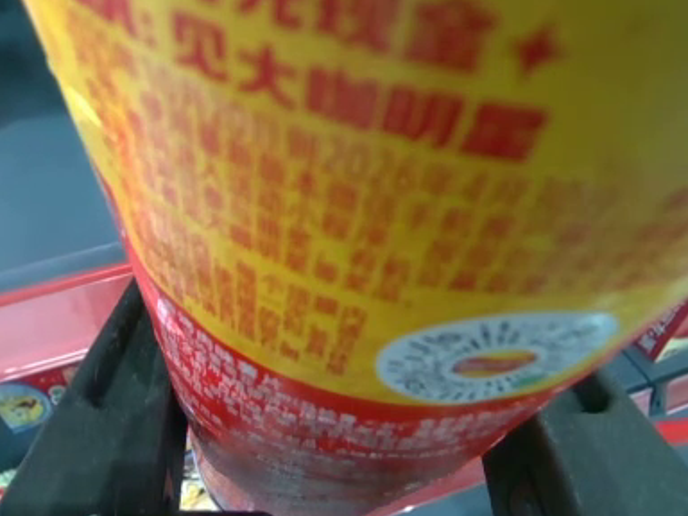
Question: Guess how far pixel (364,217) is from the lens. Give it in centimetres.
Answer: 4.0 cm

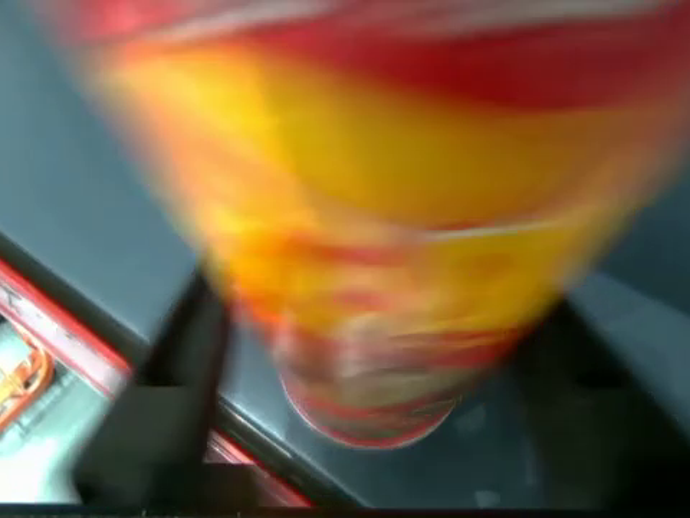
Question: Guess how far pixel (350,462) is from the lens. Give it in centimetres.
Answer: 16.2 cm

